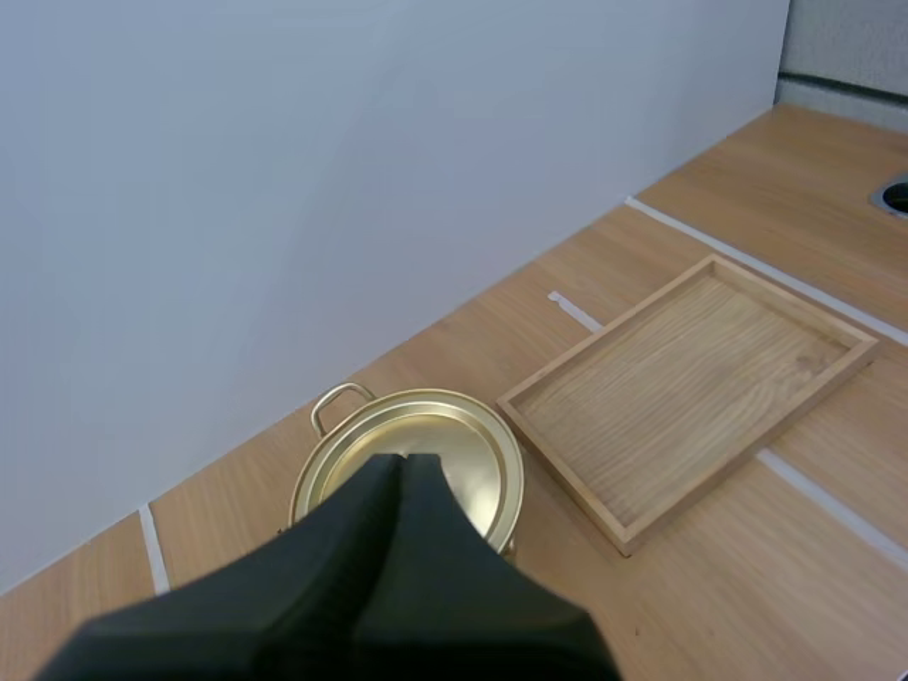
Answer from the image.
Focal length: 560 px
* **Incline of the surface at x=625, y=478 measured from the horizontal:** 1°
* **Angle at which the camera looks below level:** 46°
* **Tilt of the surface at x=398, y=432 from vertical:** 82°
